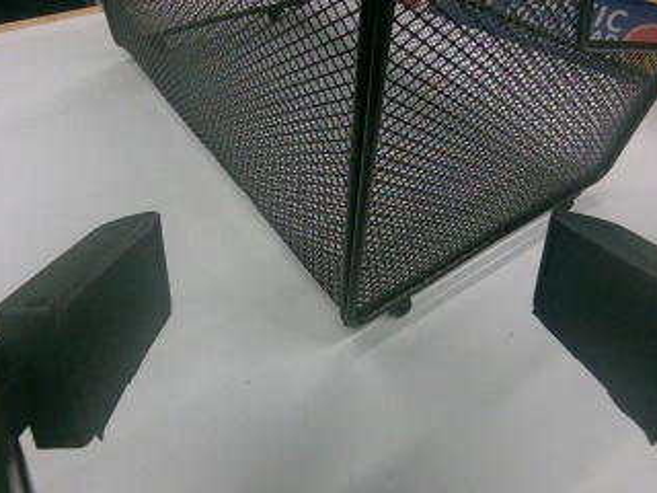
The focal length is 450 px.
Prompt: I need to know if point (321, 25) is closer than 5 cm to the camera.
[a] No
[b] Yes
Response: a

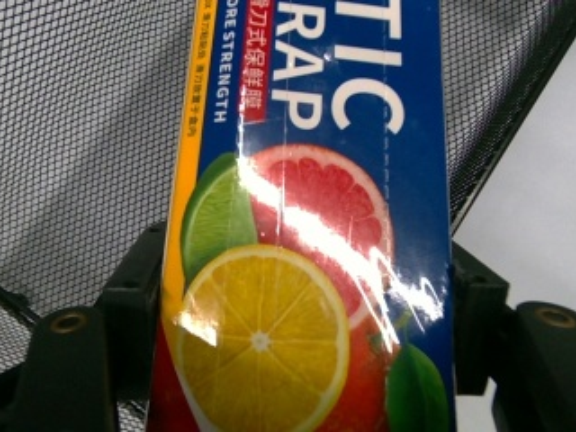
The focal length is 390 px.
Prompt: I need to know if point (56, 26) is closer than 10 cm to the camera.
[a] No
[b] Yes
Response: a

